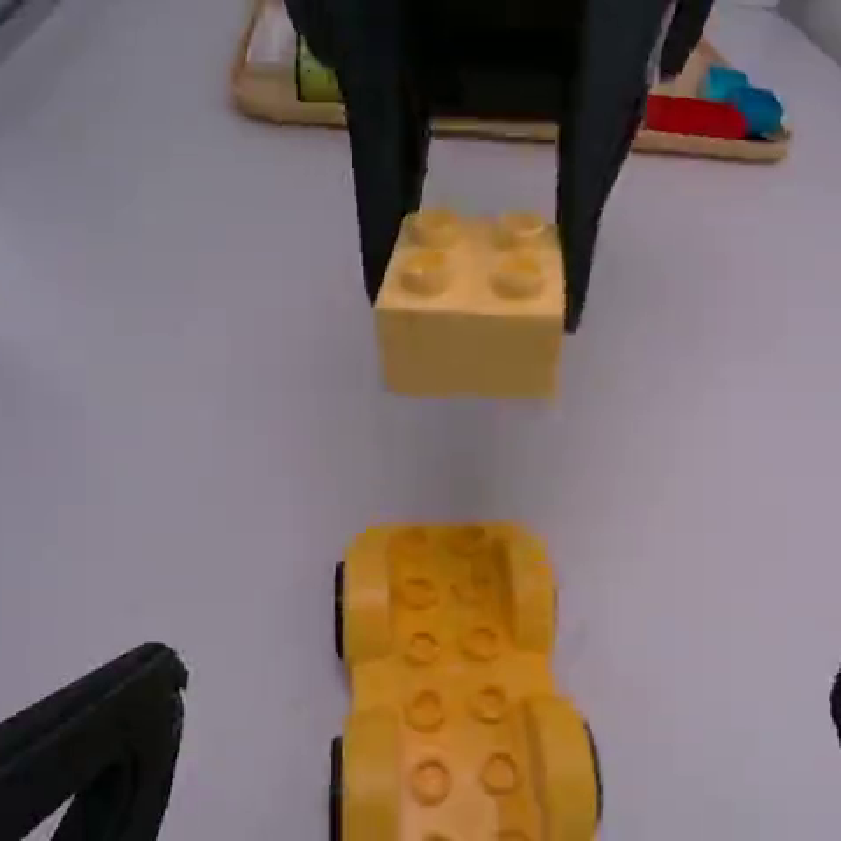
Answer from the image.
Question: Sideways adjustment for the car @ column 456, row 703? In m, please. Positive means right.
Answer: -0.014

Question: What forward advance puts the fingertips level with the block @ column 473, row 347? In m, please.
Answer: 0.041

Question: Are the gripper and the block @ column 473, row 347 aligned to within 0.02 m?
Answer: No.

